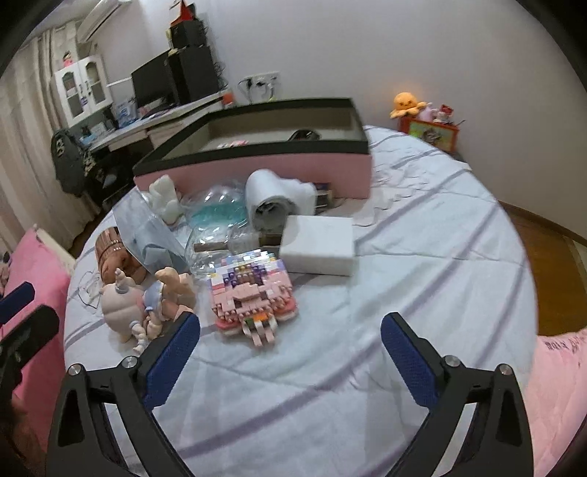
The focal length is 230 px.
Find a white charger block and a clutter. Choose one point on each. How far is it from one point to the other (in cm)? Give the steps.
White charger block: pixel (316, 244), depth ~ 14.9 cm
Clutter: pixel (274, 197), depth ~ 14.9 cm
Offset across the image ~ 4.2 cm
Depth offset = 14.9 - 14.9 = 0.0 cm
Distance = sqrt(offset across the image**2 + depth offset**2) = sqrt(4.2**2 + 0.0**2) = 4.2 cm
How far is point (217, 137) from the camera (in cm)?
39.5
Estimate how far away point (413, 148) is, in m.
0.277
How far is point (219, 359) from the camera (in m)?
0.119
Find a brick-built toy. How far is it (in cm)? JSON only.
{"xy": [249, 287], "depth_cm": 12.9}
